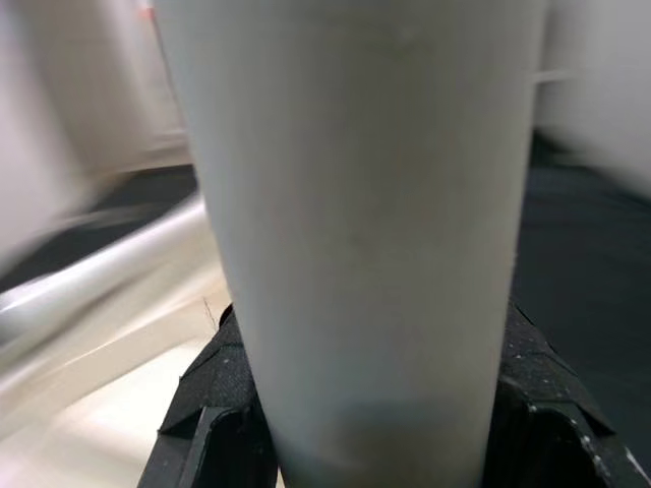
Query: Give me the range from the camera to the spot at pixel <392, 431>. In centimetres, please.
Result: 5.4 centimetres
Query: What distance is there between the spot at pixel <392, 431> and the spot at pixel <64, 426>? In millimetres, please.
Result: 296 millimetres
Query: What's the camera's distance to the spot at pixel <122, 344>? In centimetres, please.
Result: 32.8 centimetres
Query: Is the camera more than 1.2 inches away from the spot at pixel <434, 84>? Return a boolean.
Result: true
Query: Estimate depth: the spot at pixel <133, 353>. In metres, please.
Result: 0.317 metres
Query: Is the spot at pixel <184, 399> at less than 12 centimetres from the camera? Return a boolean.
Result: true
